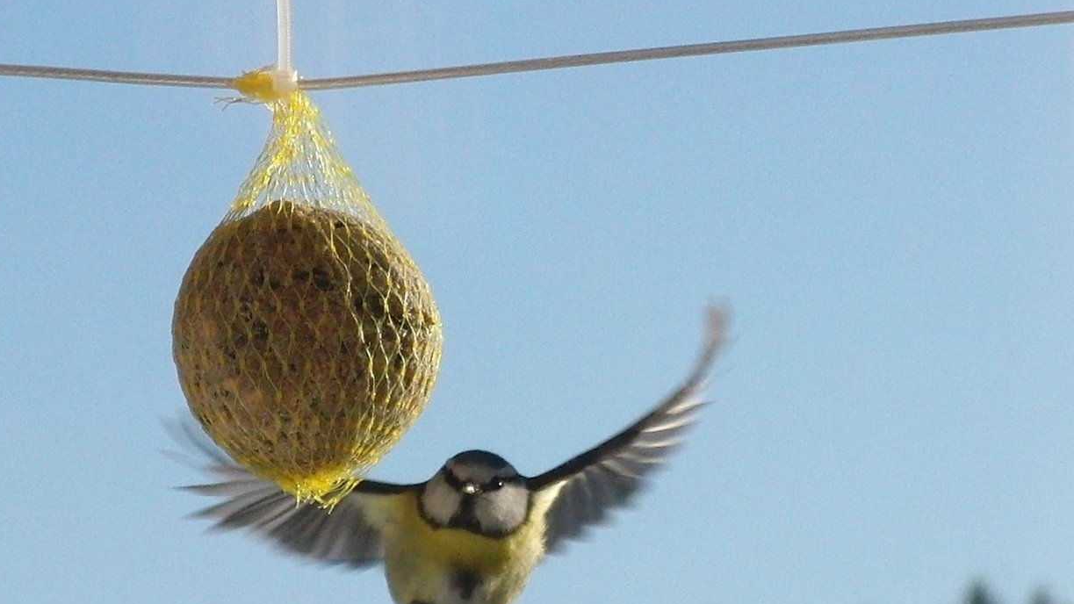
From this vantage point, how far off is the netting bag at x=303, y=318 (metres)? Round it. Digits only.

0.57

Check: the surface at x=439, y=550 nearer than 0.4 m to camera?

no

